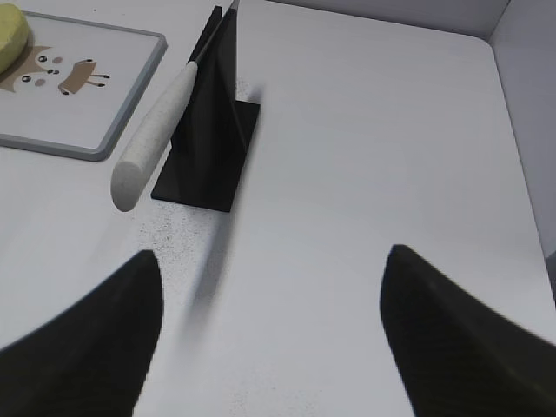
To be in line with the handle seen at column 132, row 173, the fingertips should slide 3.2 inches left.
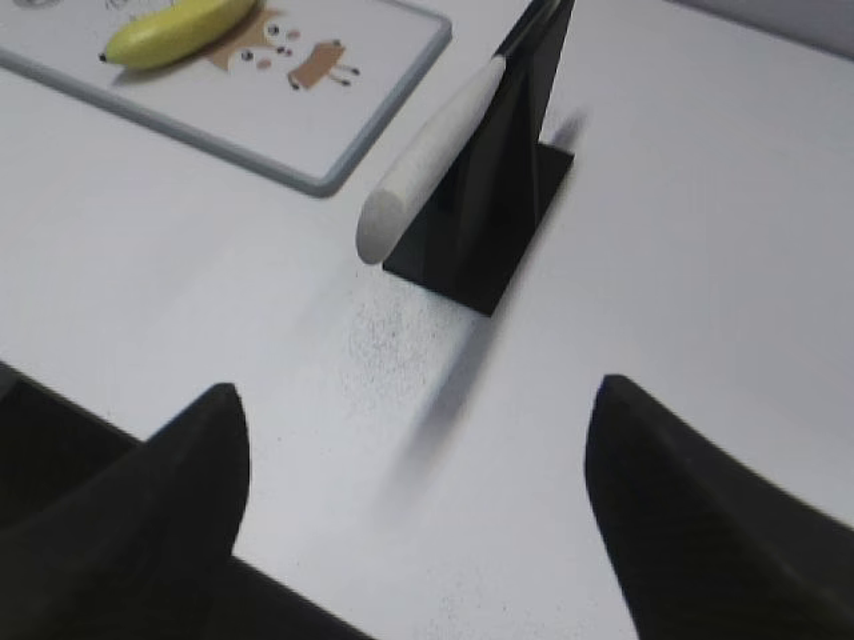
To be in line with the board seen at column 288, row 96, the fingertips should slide 3.7 inches left.
